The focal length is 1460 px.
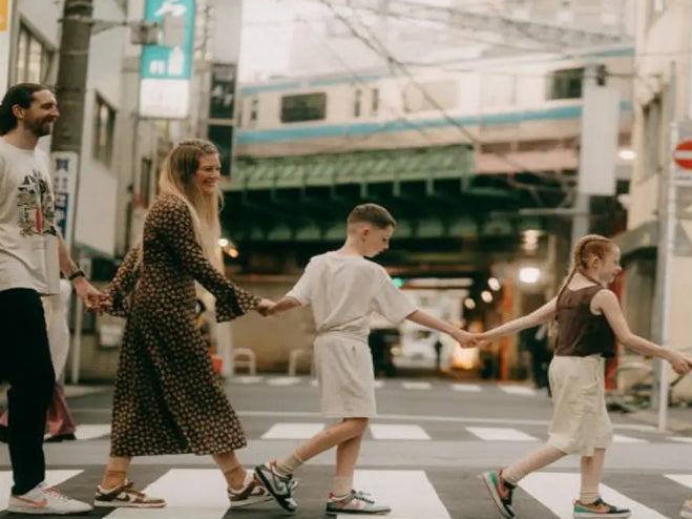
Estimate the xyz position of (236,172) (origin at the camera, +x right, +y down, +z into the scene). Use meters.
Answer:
(-3.12, -2.49, 42.27)

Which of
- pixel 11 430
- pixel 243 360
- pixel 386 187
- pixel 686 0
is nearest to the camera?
pixel 11 430

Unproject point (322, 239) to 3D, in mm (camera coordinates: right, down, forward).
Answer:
(-738, -662, 47391)

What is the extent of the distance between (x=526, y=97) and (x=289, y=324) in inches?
722

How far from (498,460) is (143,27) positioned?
31.3 feet

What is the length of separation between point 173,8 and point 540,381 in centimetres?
1163

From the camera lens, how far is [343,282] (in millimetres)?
7043

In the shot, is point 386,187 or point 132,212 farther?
point 386,187

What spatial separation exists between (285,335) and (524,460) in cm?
4446

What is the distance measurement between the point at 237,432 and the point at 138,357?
580 millimetres

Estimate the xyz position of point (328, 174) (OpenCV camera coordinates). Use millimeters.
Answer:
(-472, -2265, 39318)

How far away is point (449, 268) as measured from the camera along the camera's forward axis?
5515cm

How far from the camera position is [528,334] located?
118 ft

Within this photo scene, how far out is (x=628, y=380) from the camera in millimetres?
25188

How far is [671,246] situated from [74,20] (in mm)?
8174

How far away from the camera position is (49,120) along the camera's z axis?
22.6 ft

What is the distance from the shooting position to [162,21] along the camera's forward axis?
19.4 metres

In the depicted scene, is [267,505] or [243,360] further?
[243,360]

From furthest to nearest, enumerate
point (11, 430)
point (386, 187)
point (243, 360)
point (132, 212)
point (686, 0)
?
point (243, 360)
point (386, 187)
point (132, 212)
point (686, 0)
point (11, 430)

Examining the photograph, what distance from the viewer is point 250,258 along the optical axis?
53.1 m

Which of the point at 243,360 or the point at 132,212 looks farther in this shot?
the point at 243,360

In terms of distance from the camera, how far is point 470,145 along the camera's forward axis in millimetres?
37170

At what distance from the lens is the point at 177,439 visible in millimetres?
6778
